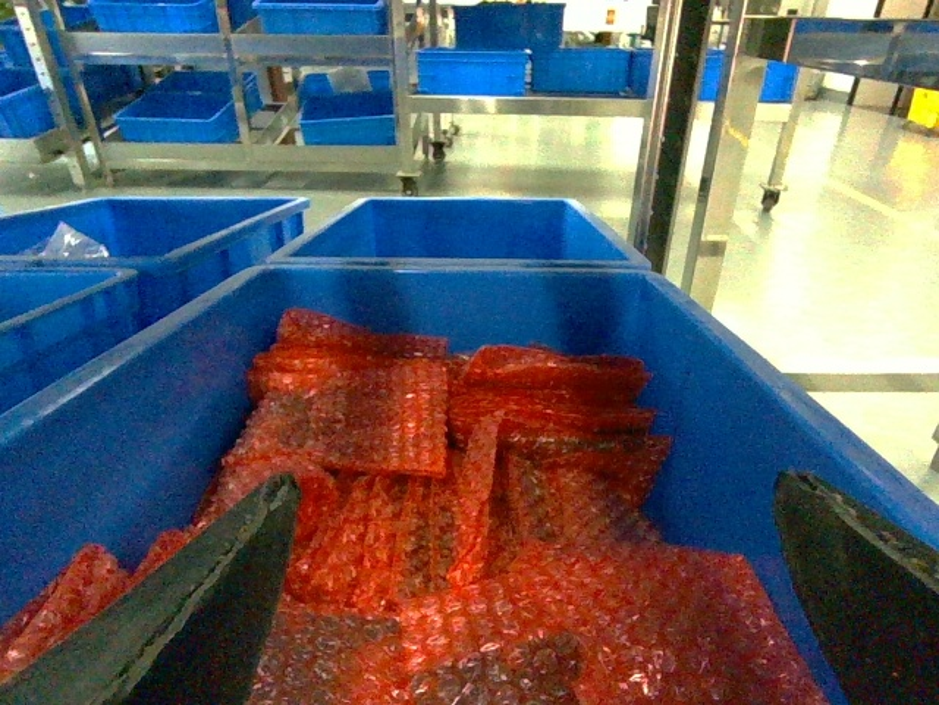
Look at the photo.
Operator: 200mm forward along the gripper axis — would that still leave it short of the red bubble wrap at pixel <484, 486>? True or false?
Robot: False.
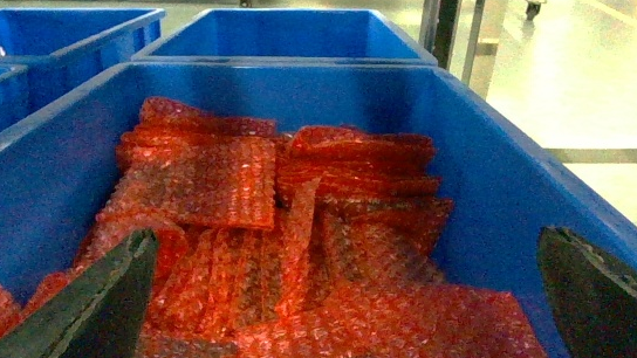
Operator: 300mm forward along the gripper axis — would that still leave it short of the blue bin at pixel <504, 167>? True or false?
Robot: False.
